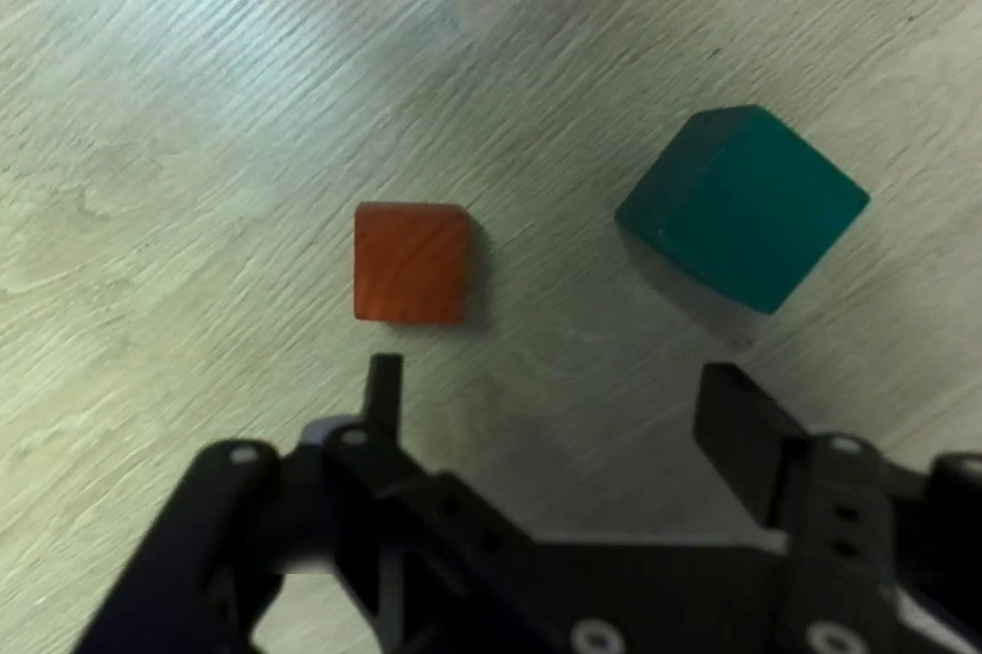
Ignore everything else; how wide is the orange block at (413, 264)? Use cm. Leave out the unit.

4.0

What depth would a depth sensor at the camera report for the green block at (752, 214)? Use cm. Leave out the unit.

21.3

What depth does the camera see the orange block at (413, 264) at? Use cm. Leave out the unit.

22.6

